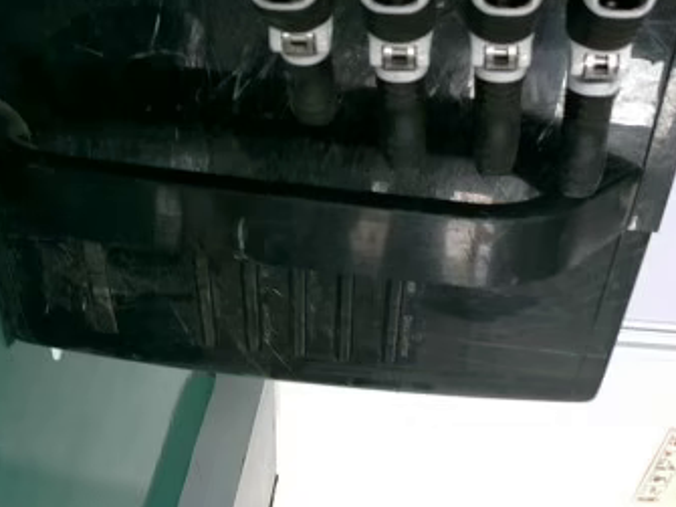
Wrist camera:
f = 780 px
Prompt: Depth of pixel (x=105, y=336) from the viewer? Tell me briefly.
Response: Approximately 30.1 cm.

Prompt: What's the camera depth reading for the handle near (x=317, y=231)? Tell me briefly.
Response: The camera is 23.4 cm from the handle near (x=317, y=231).

Prompt: From this vantage point, how far off is pixel (x=642, y=85)? Tell me briefly.
Response: Depth: 20.1 cm.

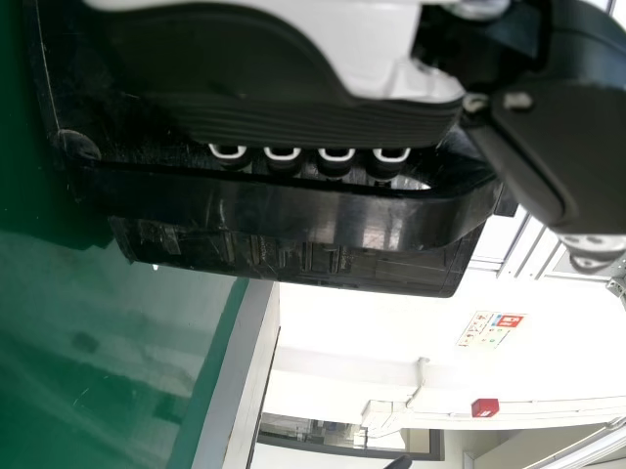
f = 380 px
Prompt: Depth of pixel (x=9, y=168) from the viewer? Tell me briefly.
Response: Approximately 15.6 cm.

Prompt: What's the camera depth reading for pixel (x=379, y=326)? Tell me briefly.
Response: The camera is 105.8 cm from pixel (x=379, y=326).

Prompt: From this vantage point, how far off is pixel (x=96, y=426)? Tell me briefly.
Response: Depth: 24.9 cm.

